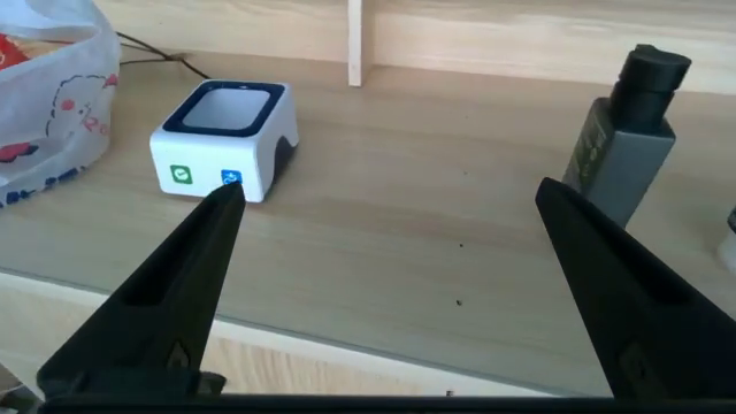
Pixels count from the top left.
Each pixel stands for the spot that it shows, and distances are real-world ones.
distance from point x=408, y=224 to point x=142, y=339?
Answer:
25.2 centimetres.
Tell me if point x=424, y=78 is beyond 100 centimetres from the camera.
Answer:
No.
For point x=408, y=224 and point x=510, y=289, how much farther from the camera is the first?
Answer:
5.0 centimetres.
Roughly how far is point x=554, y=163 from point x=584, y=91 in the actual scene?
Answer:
22.4 centimetres.
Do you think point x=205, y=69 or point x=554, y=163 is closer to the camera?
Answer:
Point x=554, y=163.
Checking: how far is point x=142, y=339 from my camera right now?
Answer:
6.6 centimetres.
